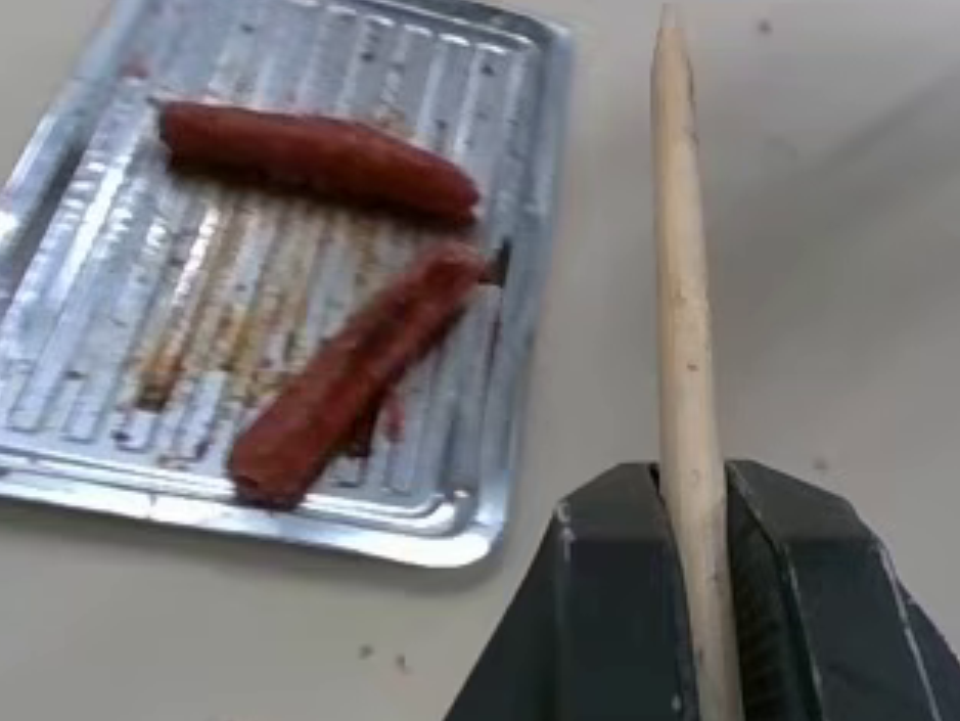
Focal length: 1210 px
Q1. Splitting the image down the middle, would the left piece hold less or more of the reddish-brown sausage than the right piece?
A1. more

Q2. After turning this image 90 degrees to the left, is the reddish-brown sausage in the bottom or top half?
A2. bottom

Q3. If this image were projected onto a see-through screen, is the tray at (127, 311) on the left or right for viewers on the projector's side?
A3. left

